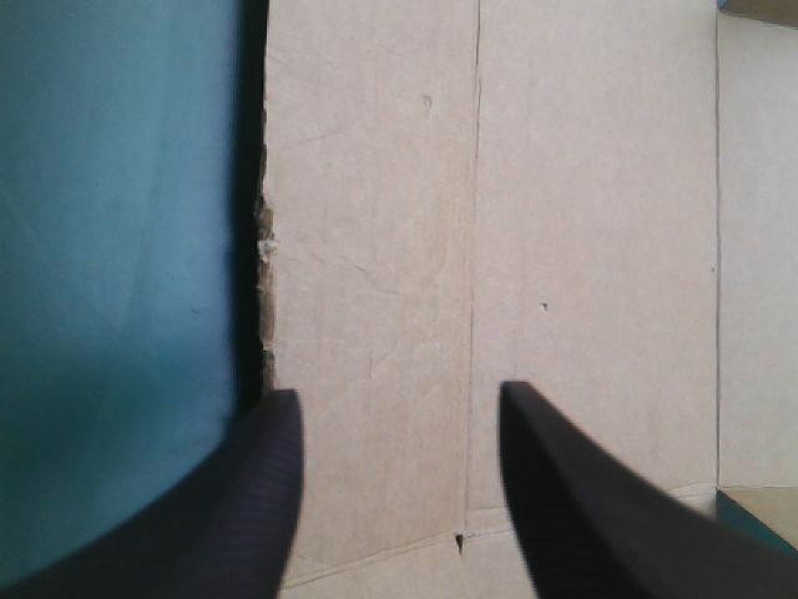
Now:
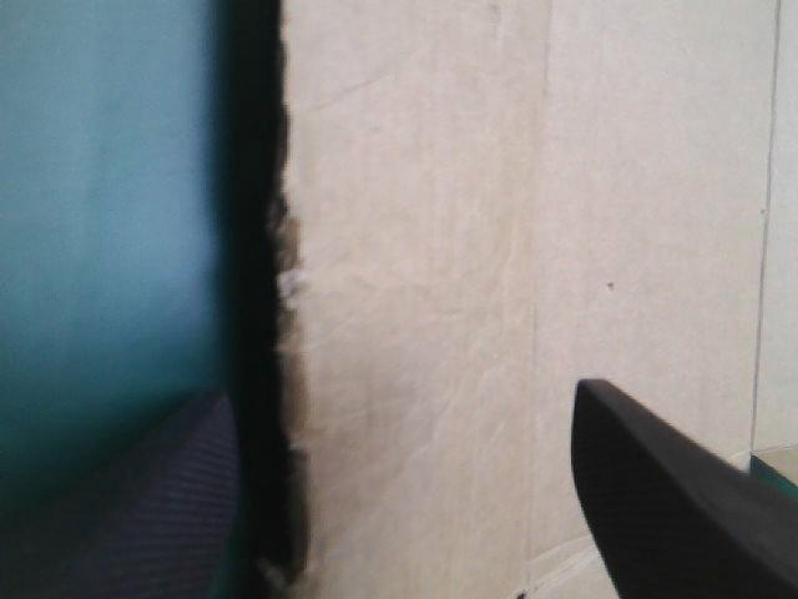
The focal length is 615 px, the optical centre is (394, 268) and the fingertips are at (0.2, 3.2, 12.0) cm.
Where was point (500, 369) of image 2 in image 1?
[435, 345]
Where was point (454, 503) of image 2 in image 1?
[390, 431]
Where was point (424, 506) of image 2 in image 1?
[363, 422]
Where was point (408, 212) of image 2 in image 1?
[353, 219]
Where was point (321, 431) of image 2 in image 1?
[283, 343]
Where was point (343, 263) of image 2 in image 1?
[303, 243]
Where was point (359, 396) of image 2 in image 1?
[313, 329]
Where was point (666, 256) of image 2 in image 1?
[602, 291]
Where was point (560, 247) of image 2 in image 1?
[494, 268]
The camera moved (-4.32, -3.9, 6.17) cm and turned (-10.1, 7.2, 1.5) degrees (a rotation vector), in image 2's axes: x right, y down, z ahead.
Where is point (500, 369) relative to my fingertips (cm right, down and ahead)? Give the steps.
Match in image 1: (435, 345)
Lens distortion: small
With the camera's turn undone = (435, 345) rotated by (10.1, -7.2, -1.5) degrees = (358, 236)
Disparity in x = 358 - 500 = -142 px
Pixels from centre = 358 - 394 = -36 px
Depth = (focal length · move right - pixels from centre · move ahead) / disparity = (615 · (-4.32) - (-36) · 6.17) / (-142) = (-2656.8 - (-222.12)) / (-142) = -2434.68 / (-142) = 17.1 cm
Right of the camera = (x - centre x) · depth / focal length = (500 - 394) · 17.1 / 615 = 2.9 cm
Down from the camera = (y - centre y) · depth / focal length = (369 - 268) · 17.1 / 615 = 2.8 cm
From the fingertips = (right, down, depth) - fingertips = (2.9, 2.8, 17.1) - (0.2, 3.2, 12.0) = (2.7, -0.4, 5.1) cm
If I closed now, would that point be between the fingertips? no
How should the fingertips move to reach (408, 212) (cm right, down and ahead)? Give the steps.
Match in image 1: (353, 219)
Lens distortion: small
With the camera's turn undone = (353, 219) rotated by (10.1, -7.2, -1.5) degrees = (269, 107)
Disparity in x = 269 - 408 = -139 px
Pixels from centre = 269 - 394 = -125 px
Depth = (focal length · move right - pixels from centre · move ahead) / disparity = (615 · (-4.32) - (-125) · 6.17) / (-139) = (-2656.8 - (-771.25)) / (-139) = -1885.55 / (-139) = 13.6 cm
Right of the camera = (x - centre x) · depth / focal length = (408 - 394) · 13.6 / 615 = 0.3 cm
Down from the camera = (y - centre y) · depth / focal length = (212 - 268) · 13.6 / 615 = -1.2 cm
From the fingertips = (right, down, depth) - fingertips = (0.3, -1.2, 13.6) - (0.2, 3.2, 12.0) = (0.1, -4.4, 1.6) cm
If I closed now, would that point be between the fingertips? no
